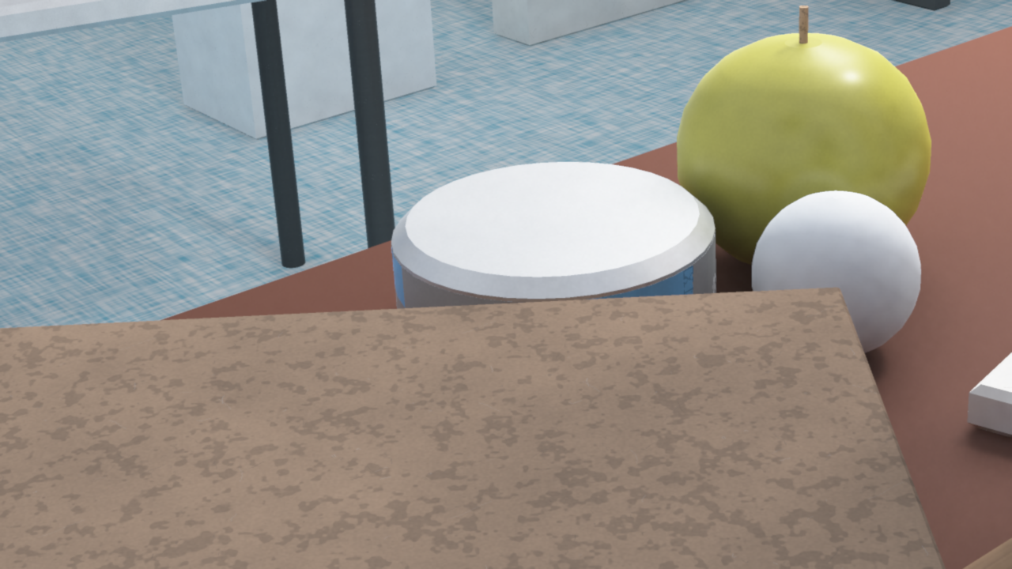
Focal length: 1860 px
<question>ok so the surface at 198,113 and the surface at 886,158, which one is further away from the camera in this shot
Reply in plain English.</question>
<answer>It's the surface at 198,113.</answer>
<question>Estimate the distance from the camera to the surface at 697,113. Reply in plain English.</question>
<answer>51.0 cm from the camera.</answer>
<question>Estimate the camera's range to the ball located at 844,259. Reply in plain English.</question>
<answer>Roughly 45.4 cm.</answer>
<question>The surface at 780,454 is it farther from camera than the surface at 500,67?</question>
<answer>no</answer>
<question>Distance of the surface at 213,135 from the lens? Reply in plain English.</question>
<answer>I'd say 258.9 cm.</answer>
<question>Find out if the surface at 926,360 is farther than 60 cm from the camera</question>
<answer>no</answer>
<question>How far is the ball located at 844,259 located from the surface at 780,454? Reply in plain English.</question>
<answer>Straight line: 12.3 cm.</answer>
